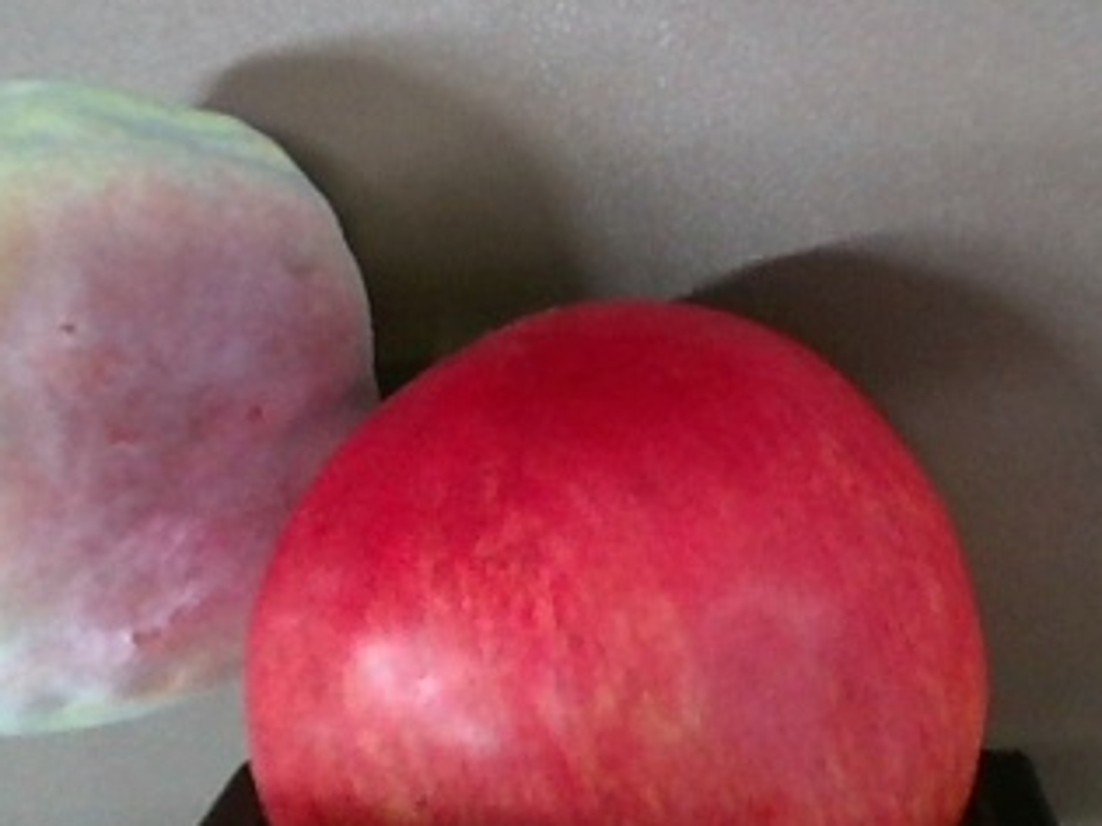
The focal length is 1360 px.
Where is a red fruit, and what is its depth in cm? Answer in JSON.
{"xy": [617, 652], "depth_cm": 10.8}
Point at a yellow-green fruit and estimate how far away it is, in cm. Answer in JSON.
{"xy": [8, 379], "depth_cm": 12.4}
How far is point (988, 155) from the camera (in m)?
0.15
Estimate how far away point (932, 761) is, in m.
0.12
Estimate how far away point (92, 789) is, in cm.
22.9
